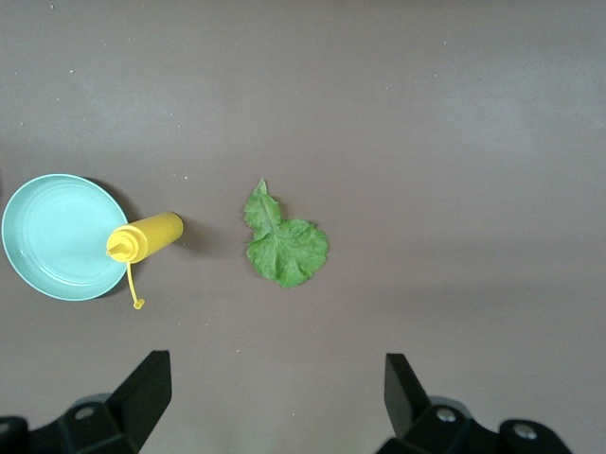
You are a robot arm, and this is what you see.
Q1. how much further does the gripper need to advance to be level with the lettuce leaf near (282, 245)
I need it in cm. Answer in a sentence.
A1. The along-axis distance from the fingertips to the lettuce leaf near (282, 245) works out to 40.4 centimetres.

